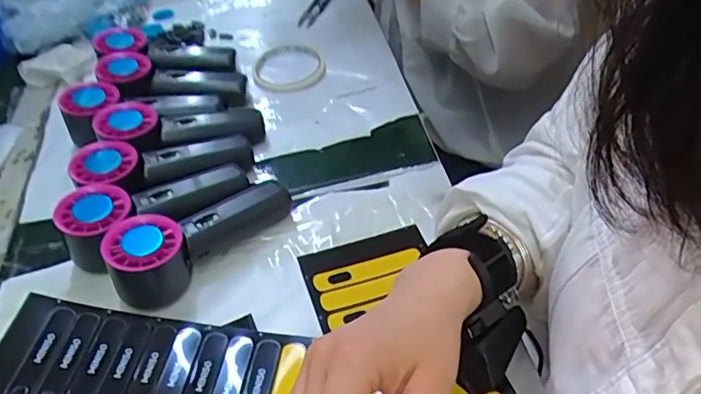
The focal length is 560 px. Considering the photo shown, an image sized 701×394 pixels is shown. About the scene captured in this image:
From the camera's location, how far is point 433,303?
0.29 m

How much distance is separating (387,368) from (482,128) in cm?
55.9

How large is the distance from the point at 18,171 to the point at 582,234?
1.772 feet

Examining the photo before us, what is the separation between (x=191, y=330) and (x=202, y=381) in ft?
0.13

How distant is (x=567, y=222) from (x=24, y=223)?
18.24 inches

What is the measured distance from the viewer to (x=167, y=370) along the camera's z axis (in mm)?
387

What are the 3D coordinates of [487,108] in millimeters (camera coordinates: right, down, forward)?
(186, -119, 753)

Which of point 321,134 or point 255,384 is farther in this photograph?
point 321,134

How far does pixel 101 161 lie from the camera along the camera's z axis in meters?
0.48

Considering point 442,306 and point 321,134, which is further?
point 321,134

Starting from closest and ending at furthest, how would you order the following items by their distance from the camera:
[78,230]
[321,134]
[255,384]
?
[255,384], [78,230], [321,134]

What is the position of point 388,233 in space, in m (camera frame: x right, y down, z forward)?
(0.032, 0.032, 0.475)

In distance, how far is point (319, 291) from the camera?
0.44 m

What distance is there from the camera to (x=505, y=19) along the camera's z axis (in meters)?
0.59

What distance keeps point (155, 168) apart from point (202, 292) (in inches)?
5.20

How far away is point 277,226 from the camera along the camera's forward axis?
1.596 ft

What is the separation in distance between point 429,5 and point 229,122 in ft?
0.93

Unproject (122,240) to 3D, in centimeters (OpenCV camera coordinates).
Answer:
(-17.0, 3.3, 41.5)

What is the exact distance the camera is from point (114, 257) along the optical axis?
1.321 feet

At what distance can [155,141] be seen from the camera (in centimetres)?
52.6

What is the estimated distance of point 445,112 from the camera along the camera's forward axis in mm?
768

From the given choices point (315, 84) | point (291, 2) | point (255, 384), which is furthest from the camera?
point (291, 2)

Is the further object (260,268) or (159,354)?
(260,268)
